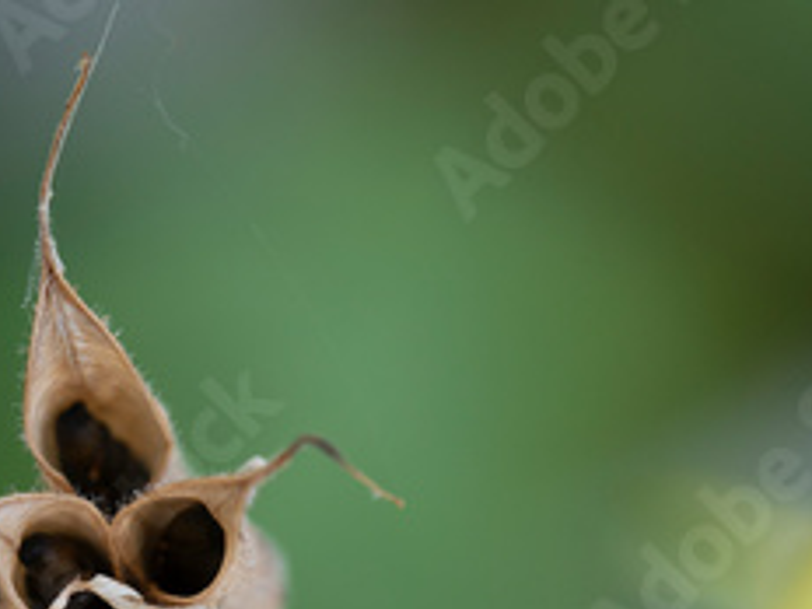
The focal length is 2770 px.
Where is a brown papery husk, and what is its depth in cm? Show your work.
Location: (85, 365)
Edges: (82, 61), (113, 509)
Size in pixels = sqrt((113 - 82)**2 + (509 - 61)**2) = 449 px
Physical size ~ 1.7 cm
Depth = focal length * physical size / size in pixels = 2770 * 1.7 / 449 = 10.5 cm
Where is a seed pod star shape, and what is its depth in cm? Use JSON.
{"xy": [113, 607], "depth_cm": 10.4}
